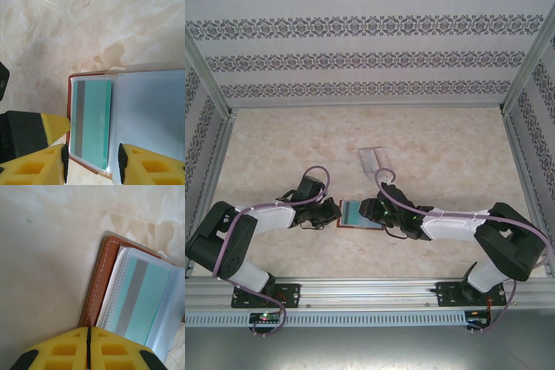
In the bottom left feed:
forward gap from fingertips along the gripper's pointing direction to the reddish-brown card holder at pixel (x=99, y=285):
0.3 inches
